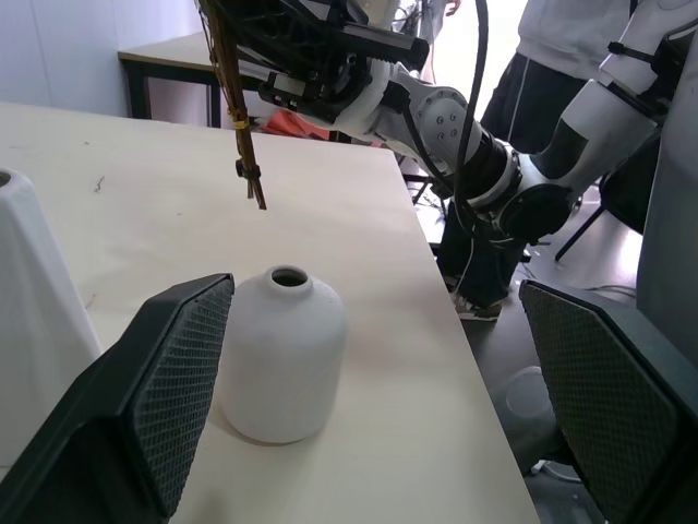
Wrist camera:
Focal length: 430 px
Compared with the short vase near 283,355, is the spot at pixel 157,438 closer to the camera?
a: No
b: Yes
b
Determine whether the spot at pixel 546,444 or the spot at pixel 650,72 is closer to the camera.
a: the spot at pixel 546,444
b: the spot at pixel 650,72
b
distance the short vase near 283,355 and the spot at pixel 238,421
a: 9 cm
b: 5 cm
b
